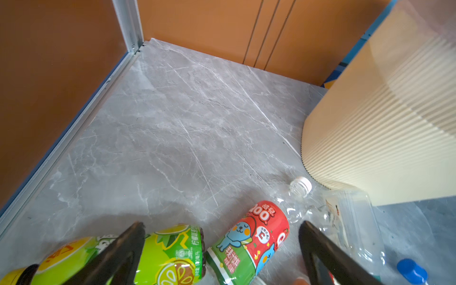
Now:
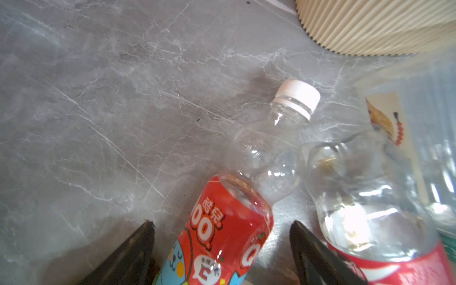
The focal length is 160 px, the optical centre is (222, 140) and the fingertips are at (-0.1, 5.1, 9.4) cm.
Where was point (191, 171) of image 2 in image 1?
[239, 198]
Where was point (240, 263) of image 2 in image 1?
[277, 239]
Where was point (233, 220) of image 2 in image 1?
[279, 215]
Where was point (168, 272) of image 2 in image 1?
[236, 234]
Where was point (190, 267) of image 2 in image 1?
[254, 230]
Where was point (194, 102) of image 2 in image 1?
[251, 166]
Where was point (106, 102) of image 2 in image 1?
[205, 142]
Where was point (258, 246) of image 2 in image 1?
[284, 236]
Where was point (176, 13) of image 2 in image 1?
[253, 129]
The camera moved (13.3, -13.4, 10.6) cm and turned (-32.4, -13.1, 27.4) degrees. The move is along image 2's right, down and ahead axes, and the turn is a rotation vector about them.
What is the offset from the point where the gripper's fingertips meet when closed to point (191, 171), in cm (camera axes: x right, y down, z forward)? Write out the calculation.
In image 1: (239, 198)
Lens distortion: small
Corrected for the turn = (239, 198) rotated by (32.4, 13.1, -27.4) degrees = (280, 84)
Disparity in x = 280 - 191 = 89 px
Pixels from centre = 280 - 222 = 58 px
Depth = (focal length * move right - pixels from centre * move ahead) / disparity = (160 * 13.3 - 58 * 10.6) / 89 = (2128 - 614.8) / 89 = 1513.2 / 89 = 17.0 cm
Right of the camera ≈ -3.3 cm
Down from the camera ≈ 3.1 cm
Offset = (right, down, depth) - fingertips = (-3.3, 3.1, 17.0) - (-0.1, 5.1, 9.4) = (-3.2, -2.0, 7.6) cm
Is that point where the fingertips would close? no
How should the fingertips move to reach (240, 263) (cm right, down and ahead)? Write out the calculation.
In image 1: (277, 239)
Lens distortion: small
Corrected for the turn = (277, 239) rotated by (32.4, 13.1, -27.4) degrees = (332, 103)
Disparity in y = 103 - 263 = -160 px
Pixels from centre = 103 - 140 = -37 px
Depth = (focal length * move down - pixels from centre * move ahead) / disparity = (160 * (-13.4) - (-37) * 10.6) / (-160) = (-2144 - (-392.2)) / (-160) = -1751.8 / (-160) = 10.9 cm
Right of the camera ≈ 1.2 cm
Down from the camera ≈ 7.9 cm
Offset = (right, down, depth) - fingertips = (1.2, 7.9, 10.9) - (-0.1, 5.1, 9.4) = (1.3, 2.8, 1.5) cm
Is that point where the fingertips would close? no
